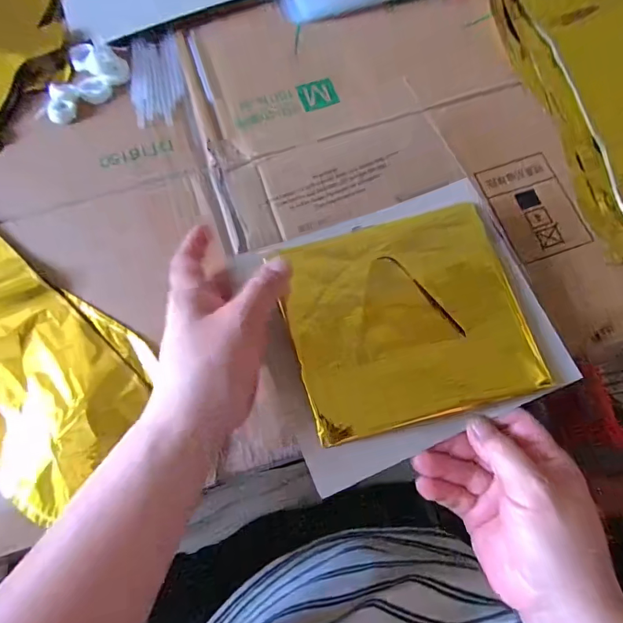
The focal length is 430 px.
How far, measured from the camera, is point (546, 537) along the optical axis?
225 millimetres

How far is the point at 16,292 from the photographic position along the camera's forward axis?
0.33m

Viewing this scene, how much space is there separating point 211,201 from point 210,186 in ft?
0.05

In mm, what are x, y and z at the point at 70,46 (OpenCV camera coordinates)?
(-230, -253, 414)

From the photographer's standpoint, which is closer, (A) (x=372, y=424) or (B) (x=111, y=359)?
(A) (x=372, y=424)

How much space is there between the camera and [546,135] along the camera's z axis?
0.38m

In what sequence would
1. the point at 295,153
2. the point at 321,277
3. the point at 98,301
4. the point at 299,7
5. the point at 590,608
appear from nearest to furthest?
the point at 590,608, the point at 321,277, the point at 98,301, the point at 295,153, the point at 299,7

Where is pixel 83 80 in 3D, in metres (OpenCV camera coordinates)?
(-0.212, -0.216, 0.404)

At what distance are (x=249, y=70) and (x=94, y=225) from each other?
206 millimetres

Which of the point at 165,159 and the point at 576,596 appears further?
the point at 165,159

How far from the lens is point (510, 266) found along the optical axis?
1.001ft

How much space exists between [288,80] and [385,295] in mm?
248

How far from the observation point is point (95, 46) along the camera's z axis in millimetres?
410

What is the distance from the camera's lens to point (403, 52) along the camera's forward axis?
0.40m

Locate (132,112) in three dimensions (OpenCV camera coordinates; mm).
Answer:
(-164, -183, 397)

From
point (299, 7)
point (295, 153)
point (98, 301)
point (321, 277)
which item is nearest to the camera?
point (321, 277)

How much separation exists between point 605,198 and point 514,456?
0.24m

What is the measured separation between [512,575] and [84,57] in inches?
21.05

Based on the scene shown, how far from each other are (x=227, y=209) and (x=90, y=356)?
156mm

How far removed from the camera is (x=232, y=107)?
1.300ft

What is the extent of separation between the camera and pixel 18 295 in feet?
1.08

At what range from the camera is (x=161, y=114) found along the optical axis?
0.40 meters

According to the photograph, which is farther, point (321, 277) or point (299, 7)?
point (299, 7)
